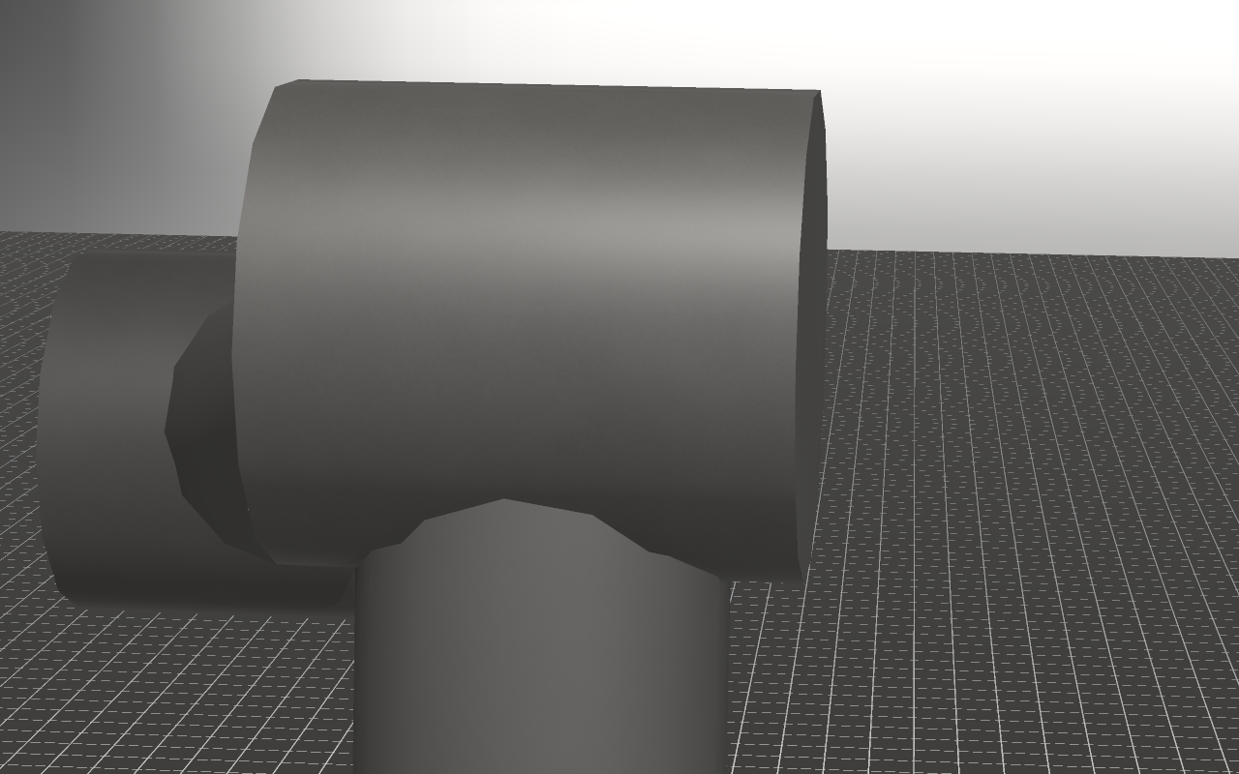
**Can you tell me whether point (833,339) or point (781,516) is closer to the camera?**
point (781,516)

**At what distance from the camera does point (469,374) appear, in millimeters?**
roughly 677 mm

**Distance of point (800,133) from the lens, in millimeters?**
roughly 689 mm

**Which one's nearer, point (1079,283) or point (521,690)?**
point (521,690)

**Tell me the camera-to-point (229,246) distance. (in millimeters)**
roughly 4801 mm

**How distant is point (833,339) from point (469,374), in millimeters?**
roughly 3254 mm

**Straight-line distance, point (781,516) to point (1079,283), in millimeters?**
roughly 3844 mm

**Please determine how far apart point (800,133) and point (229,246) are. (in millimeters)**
roughly 4156 mm

